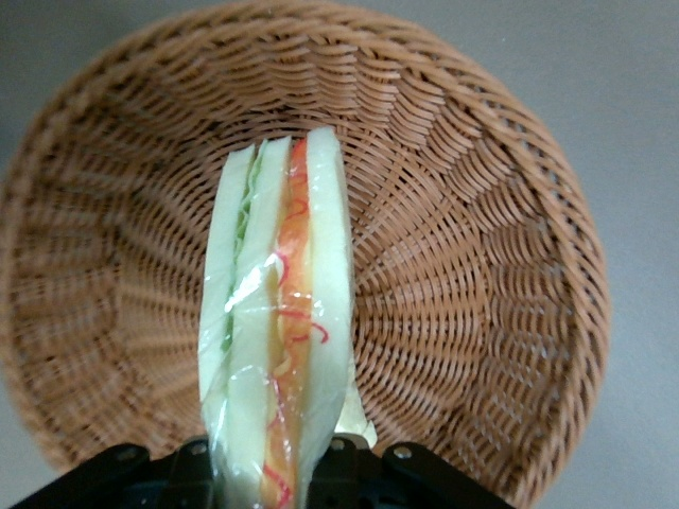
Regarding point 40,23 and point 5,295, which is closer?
point 5,295

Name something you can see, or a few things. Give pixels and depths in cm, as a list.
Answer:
- sandwich (278, 317): 12.5 cm

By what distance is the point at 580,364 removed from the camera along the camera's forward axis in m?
0.178

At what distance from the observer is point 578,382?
0.180 metres

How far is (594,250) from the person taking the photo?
0.172m

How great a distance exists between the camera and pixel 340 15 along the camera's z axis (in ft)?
0.523

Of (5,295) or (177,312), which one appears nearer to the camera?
(5,295)

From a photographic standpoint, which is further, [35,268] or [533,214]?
[35,268]

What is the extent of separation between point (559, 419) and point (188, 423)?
21.0cm

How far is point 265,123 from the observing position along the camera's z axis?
0.700 feet

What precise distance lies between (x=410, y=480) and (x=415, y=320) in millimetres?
126

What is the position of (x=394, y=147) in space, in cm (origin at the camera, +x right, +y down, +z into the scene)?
(2.6, -5.7, 21.0)

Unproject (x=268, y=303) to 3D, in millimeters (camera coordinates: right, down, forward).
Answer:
(-23, 13, 127)

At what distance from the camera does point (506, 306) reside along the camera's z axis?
0.706 feet

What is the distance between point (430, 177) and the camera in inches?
8.42

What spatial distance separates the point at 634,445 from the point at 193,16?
0.327 meters

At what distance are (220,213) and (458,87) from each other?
10.4cm

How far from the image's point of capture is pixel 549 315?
0.624 feet
